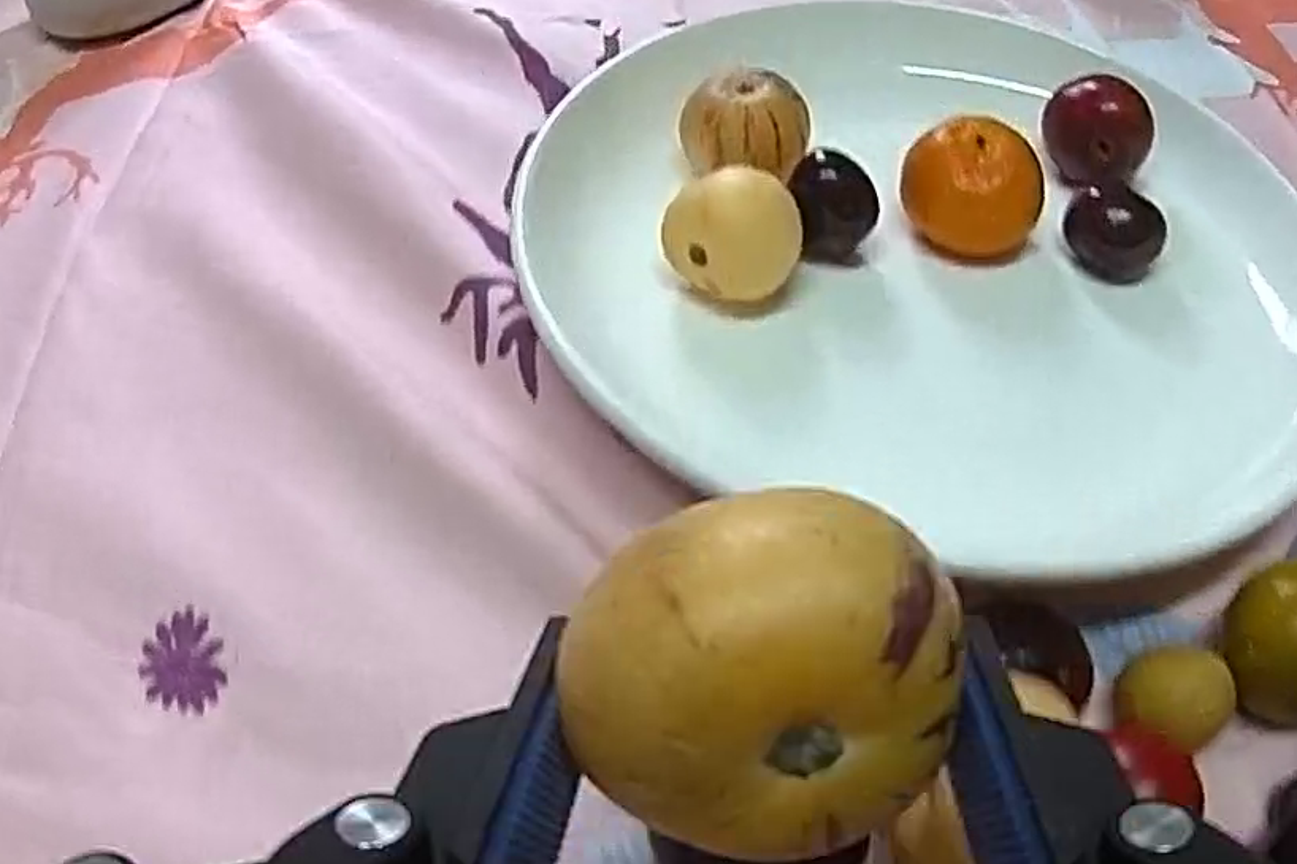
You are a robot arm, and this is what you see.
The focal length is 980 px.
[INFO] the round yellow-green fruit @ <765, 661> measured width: 4.2 cm.
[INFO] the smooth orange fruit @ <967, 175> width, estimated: 4.4 cm.
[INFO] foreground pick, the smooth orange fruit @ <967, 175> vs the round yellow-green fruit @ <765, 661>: The round yellow-green fruit.
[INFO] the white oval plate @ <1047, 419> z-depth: 26.0 cm.
